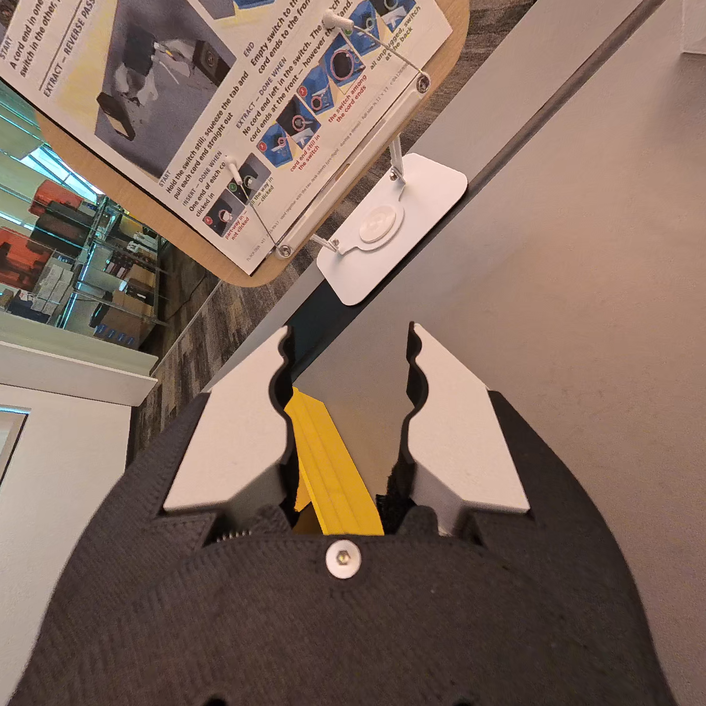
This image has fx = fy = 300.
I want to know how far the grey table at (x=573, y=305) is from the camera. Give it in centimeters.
25.4 cm.
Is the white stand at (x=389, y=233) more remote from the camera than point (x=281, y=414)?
Yes.
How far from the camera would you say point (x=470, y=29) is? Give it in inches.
64.6 in.
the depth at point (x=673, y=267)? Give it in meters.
0.222 m.
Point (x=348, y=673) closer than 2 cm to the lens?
No.
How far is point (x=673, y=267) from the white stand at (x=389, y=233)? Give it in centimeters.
29.0 cm.
